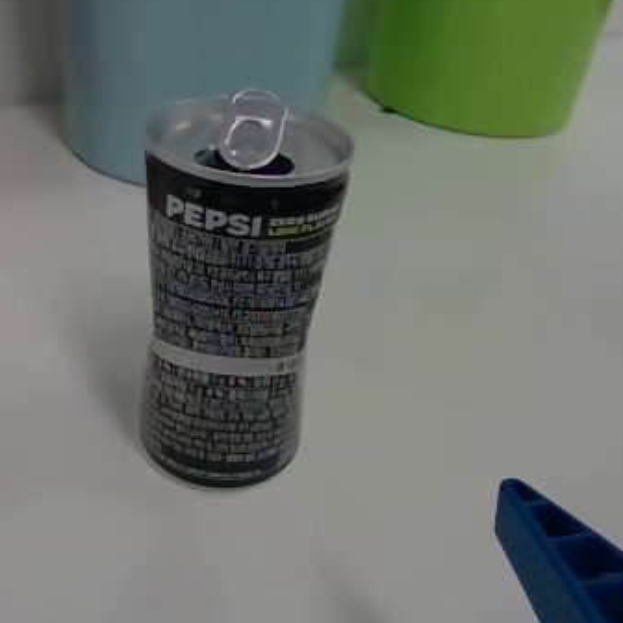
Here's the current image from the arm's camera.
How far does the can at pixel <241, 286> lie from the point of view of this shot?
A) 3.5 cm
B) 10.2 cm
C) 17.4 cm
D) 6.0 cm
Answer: C) 17.4 cm
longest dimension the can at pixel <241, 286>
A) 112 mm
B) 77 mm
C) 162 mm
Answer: A) 112 mm
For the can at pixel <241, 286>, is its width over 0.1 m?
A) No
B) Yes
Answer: A) No
